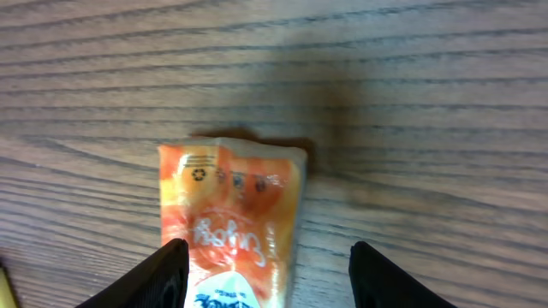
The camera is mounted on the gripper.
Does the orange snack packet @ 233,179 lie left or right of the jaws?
left
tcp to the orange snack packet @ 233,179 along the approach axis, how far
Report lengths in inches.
0.4
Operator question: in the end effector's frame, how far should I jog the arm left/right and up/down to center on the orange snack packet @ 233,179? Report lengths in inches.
left 0.5, up 0.9
